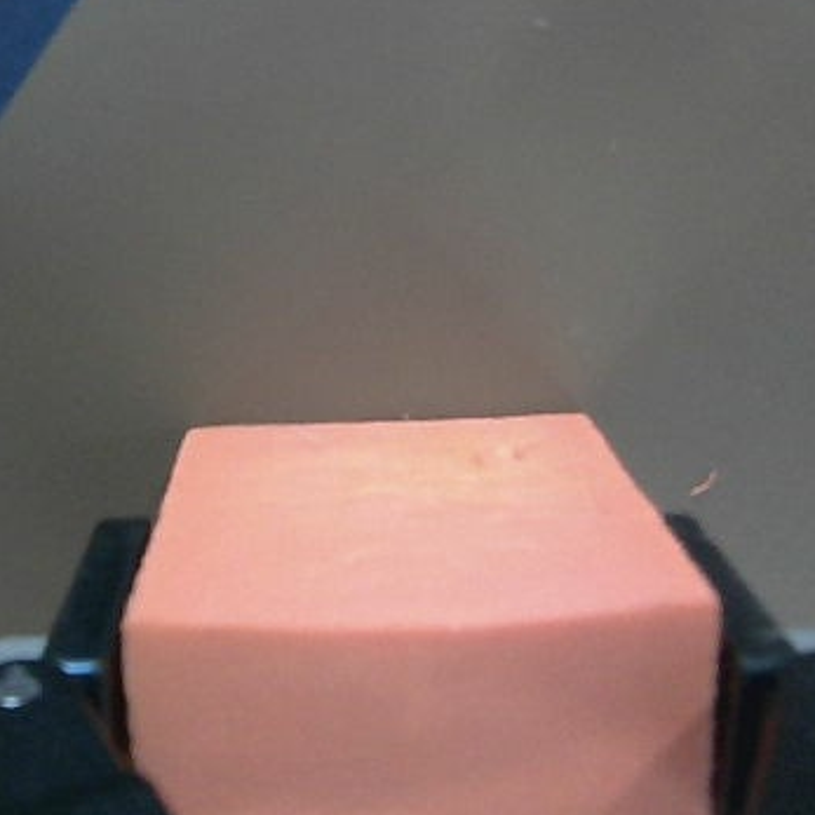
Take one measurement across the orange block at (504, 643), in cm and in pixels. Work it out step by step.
True span ≈ 6.2 cm
Endpoints: (125, 643), (715, 643)
Span in pixels = 715 - 125 = 590 px
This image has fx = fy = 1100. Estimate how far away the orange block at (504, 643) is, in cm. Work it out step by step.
Distance = focal length · true span / span in pixels = 1100 · 6.2 / 590 = 11.6 cm
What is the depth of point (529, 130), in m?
0.16
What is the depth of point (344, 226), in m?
0.17
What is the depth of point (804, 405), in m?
0.17
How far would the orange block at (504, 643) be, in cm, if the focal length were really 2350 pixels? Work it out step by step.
Distance = focal length · true span / span in pixels = 2350 · 6.2 / 590 = 24.7 cm
